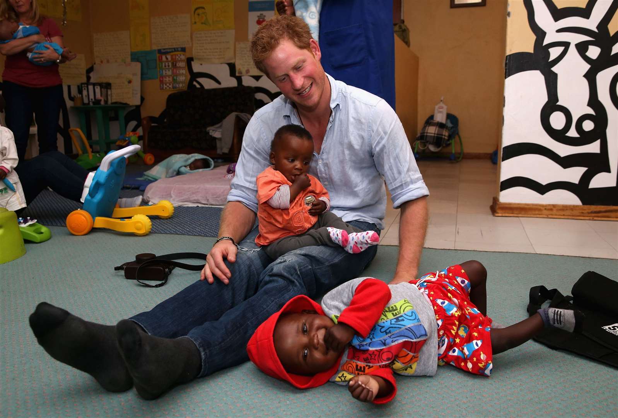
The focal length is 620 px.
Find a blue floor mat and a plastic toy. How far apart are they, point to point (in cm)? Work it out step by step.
Blue floor mat: pixel (174, 224), depth ≈ 266.9 cm
Plastic toy: pixel (109, 199), depth ≈ 256.0 cm
Offset across the image ≈ 26.9 cm
Depth offset = 266.9 - 256.0 = 10.9 cm
Total distance = √(offset across the image² + depth offset²) = √(26.9² + 10.9²) = 29.0 cm
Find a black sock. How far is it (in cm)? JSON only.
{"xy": [81, 345], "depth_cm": 121.5}
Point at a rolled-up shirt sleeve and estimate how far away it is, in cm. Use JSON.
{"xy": [395, 157], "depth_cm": 171.6}
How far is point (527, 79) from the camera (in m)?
2.613
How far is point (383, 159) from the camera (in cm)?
173.4
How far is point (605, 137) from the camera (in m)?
2.565
